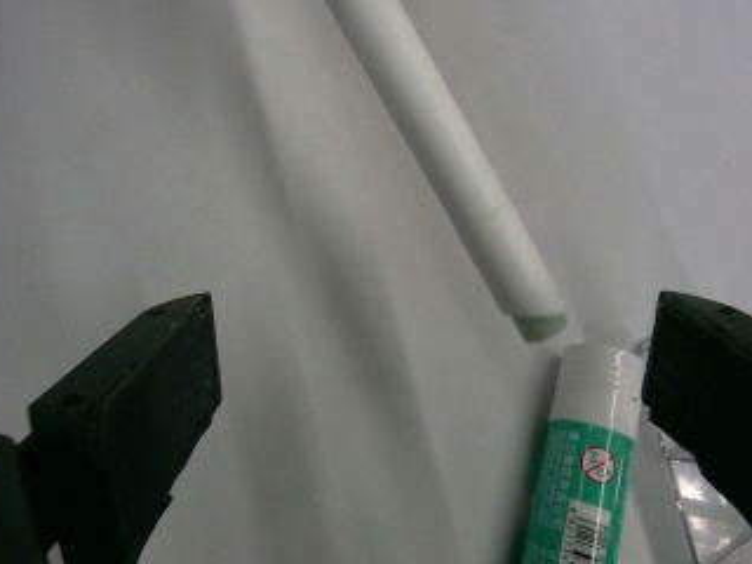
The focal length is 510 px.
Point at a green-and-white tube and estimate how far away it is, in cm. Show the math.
Position in the image: (576, 468)
Edges: (543, 450), (630, 467)
Apparent size = √((630 − 543)² + (467 − 450)²) = 89 px
Physical size ≈ 2.5 cm
Distance from the camera = focal length × physical size ÷ apparent size = 510 × 2.5 ÷ 89 = 14.3 cm
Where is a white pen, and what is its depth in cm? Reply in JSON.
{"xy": [442, 151], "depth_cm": 9.9}
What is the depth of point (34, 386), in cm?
11.0
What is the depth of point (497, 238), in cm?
10.0
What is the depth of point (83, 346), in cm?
11.6
